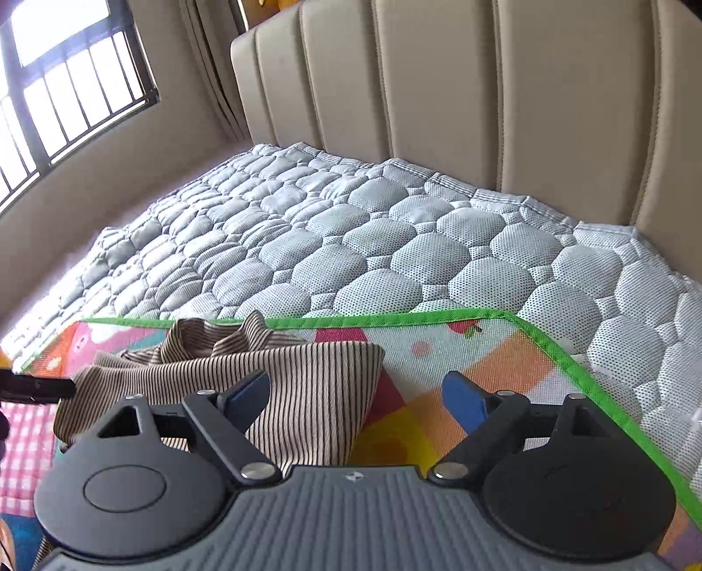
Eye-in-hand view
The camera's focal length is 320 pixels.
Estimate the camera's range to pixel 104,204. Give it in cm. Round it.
115 cm

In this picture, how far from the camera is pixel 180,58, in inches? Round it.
42 in

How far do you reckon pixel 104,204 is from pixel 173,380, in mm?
1501 mm

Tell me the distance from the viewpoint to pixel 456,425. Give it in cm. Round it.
18 cm

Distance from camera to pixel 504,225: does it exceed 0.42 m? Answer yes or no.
no

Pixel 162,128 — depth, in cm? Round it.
121 cm

